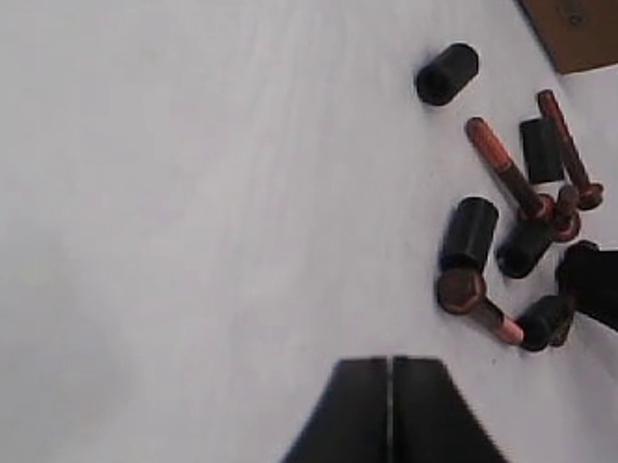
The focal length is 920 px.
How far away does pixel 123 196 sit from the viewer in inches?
9.60

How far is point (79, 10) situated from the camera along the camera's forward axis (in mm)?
240

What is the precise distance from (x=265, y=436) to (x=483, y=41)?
261mm

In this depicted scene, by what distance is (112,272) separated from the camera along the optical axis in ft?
0.779

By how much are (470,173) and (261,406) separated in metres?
0.188

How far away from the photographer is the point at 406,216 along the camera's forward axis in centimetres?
36.8

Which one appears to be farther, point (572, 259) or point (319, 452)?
point (572, 259)

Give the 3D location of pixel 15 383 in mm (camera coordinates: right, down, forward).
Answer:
(-64, 33, 211)

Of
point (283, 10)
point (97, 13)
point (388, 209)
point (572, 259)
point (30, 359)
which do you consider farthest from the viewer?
point (572, 259)

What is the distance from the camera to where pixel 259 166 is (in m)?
0.293

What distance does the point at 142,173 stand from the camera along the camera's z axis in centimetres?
25.0

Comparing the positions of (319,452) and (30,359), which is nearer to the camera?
(319,452)

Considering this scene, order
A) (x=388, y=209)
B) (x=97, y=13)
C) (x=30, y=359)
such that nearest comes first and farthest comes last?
1. (x=30, y=359)
2. (x=97, y=13)
3. (x=388, y=209)

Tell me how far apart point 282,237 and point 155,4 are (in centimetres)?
8.2

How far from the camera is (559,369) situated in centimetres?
48.2

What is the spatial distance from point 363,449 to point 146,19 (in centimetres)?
19.3

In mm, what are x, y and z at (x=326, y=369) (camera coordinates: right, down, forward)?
(6, 46, 309)

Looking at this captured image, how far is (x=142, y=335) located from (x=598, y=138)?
43.6 centimetres

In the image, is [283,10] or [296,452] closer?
[296,452]

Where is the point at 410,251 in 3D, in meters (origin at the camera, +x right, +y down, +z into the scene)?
(0.040, 0.008, 0.365)

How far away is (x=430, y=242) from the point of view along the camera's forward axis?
382 mm

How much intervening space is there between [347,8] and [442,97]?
6.3 centimetres

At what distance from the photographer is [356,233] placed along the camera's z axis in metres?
0.335
